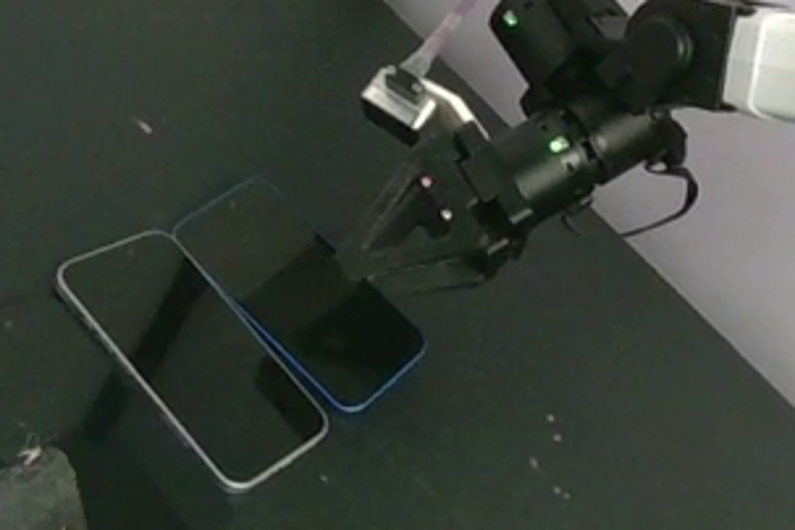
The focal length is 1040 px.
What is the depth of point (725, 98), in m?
0.533
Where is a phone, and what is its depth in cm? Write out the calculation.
Position in the image: (326, 321)
Edges: (210, 204), (391, 382)
Apparent size = √((391 − 210)² + (382 − 204)²) = 254 px
True size ≈ 15.1 cm
Distance = focal length × true size / apparent size = 1040 × 15.1 / 254 = 61.8 cm
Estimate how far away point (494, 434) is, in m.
0.607
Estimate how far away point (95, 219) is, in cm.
55.4
